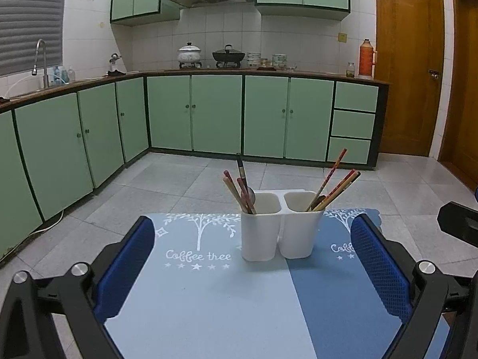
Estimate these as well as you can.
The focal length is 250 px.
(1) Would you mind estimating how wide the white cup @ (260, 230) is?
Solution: That'd be about 0.069 m.
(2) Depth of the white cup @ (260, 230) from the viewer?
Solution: Looks like 0.409 m.
